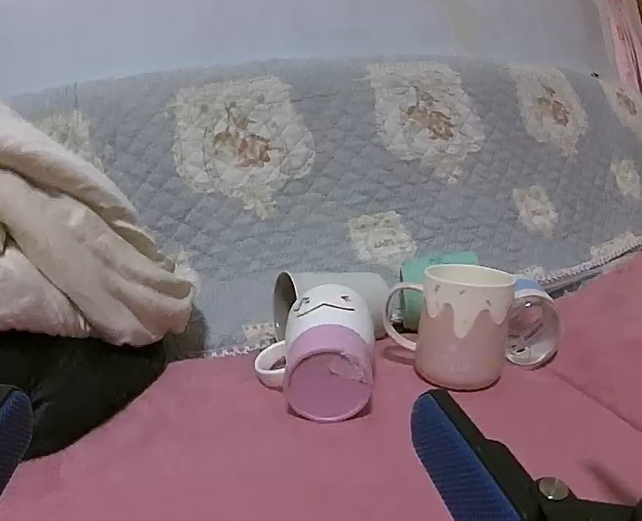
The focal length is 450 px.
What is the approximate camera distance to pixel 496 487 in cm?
7.5

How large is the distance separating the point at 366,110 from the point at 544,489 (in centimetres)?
61.7

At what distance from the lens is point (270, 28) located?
2.163 feet

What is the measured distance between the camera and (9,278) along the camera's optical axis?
25.4 centimetres

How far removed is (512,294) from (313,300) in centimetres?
16.9

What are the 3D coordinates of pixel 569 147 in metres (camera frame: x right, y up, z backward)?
(0.473, 0.202, -0.730)

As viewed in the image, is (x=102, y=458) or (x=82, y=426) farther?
(x=82, y=426)

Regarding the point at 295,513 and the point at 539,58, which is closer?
the point at 295,513

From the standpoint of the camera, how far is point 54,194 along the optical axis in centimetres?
32.0

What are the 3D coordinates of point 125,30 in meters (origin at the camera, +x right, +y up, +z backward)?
(-0.291, 0.370, -0.596)

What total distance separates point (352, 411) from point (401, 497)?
94 mm

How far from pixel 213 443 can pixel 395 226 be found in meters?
0.418

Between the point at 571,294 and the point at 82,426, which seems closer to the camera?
the point at 82,426

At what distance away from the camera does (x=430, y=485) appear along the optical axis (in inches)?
9.25

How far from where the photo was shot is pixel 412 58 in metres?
0.666

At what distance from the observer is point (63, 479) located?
8.71 inches

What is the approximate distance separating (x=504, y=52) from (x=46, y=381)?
91.9 centimetres

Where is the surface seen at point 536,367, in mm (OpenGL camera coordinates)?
(223, -105, -411)

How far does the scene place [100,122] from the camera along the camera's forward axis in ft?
1.776

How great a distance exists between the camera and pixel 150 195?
0.554 metres

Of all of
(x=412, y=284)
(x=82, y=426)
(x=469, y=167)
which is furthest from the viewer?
(x=469, y=167)

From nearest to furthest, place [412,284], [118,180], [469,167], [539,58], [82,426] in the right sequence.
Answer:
[82,426] < [412,284] < [118,180] < [469,167] < [539,58]

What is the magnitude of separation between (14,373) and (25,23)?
618mm
